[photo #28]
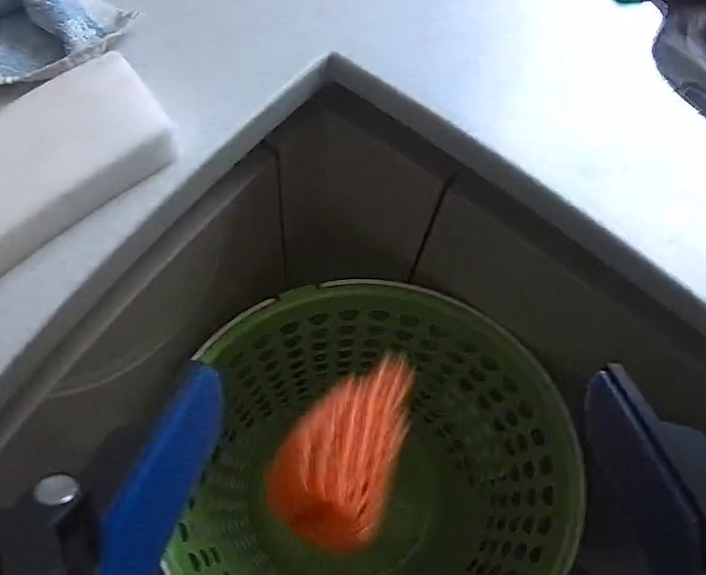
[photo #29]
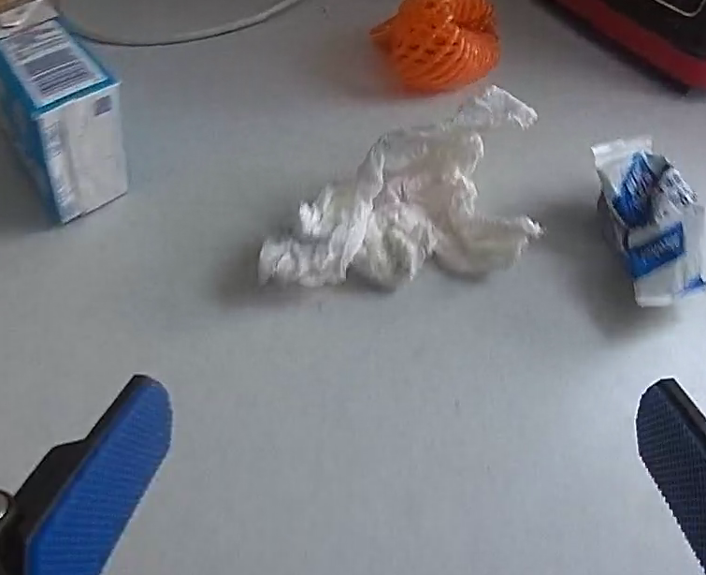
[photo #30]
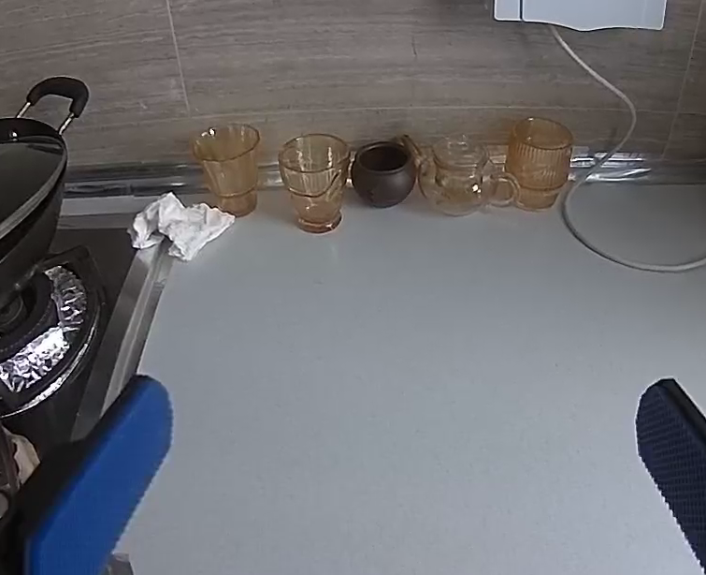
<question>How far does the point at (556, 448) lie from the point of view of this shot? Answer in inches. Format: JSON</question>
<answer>{"answer_in": 16.9}</answer>
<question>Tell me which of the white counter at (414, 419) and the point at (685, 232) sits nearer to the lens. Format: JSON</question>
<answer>{"answer": "white counter at (414, 419)"}</answer>
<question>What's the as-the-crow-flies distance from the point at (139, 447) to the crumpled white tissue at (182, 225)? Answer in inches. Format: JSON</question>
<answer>{"answer_in": 20.8}</answer>
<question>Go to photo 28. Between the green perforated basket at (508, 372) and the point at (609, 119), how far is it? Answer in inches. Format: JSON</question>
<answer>{"answer_in": 7.4}</answer>
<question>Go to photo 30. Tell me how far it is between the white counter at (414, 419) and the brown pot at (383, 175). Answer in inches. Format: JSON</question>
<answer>{"answer_in": 10.8}</answer>
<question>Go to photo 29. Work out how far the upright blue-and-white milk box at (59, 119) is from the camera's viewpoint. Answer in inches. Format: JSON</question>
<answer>{"answer_in": 8.0}</answer>
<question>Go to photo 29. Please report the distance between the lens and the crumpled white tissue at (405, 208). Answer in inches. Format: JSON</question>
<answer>{"answer_in": 10.1}</answer>
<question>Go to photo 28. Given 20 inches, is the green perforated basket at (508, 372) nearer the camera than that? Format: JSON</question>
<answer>{"answer": true}</answer>
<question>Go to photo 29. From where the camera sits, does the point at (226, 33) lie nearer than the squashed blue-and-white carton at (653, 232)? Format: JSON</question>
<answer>{"answer": false}</answer>
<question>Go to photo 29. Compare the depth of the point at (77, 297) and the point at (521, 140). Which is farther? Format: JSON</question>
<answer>{"answer": "point at (521, 140)"}</answer>
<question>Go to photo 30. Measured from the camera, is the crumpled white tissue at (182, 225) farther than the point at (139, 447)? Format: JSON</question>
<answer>{"answer": true}</answer>
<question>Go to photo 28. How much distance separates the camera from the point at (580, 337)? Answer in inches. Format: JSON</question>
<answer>{"answer_in": 12.2}</answer>
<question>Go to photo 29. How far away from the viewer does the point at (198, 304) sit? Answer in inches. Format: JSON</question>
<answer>{"answer_in": 9.2}</answer>
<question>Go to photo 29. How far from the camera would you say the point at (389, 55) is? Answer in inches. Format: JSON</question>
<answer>{"answer_in": 13.7}</answer>
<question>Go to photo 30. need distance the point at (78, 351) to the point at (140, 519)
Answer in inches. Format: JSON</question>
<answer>{"answer_in": 7.3}</answer>
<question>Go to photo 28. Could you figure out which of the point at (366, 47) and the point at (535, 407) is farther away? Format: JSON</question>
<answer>{"answer": "point at (535, 407)"}</answer>
